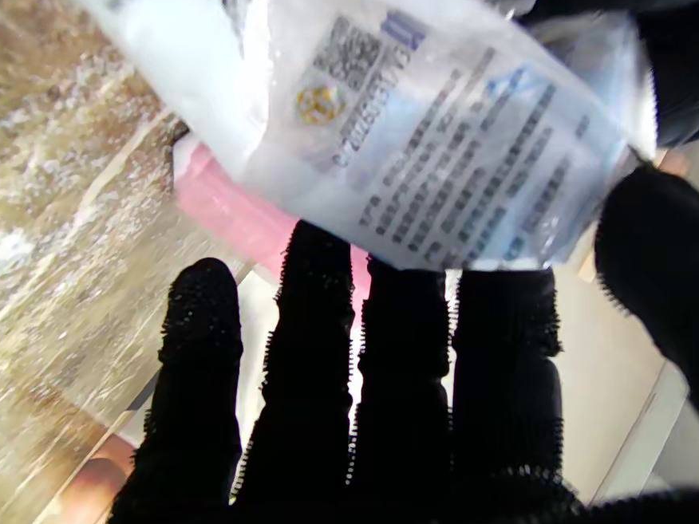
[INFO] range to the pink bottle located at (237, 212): 0.18 m
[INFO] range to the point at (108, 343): 0.27 m
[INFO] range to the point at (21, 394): 0.21 m
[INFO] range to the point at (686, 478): 0.61 m
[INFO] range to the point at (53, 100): 0.11 m
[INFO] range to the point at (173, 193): 0.20 m
